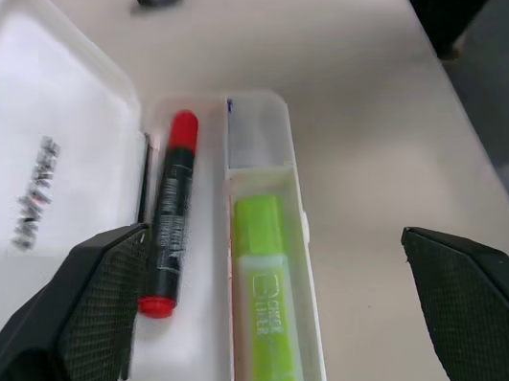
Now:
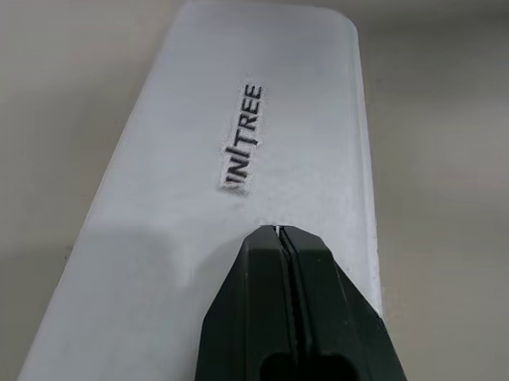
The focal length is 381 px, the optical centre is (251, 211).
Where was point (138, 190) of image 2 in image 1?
hidden
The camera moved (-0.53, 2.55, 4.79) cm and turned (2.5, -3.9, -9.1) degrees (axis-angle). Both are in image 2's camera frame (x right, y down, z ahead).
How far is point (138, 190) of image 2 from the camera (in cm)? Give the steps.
Match in image 1: hidden, so can't triangulate
Depth ≈ 11.0 cm
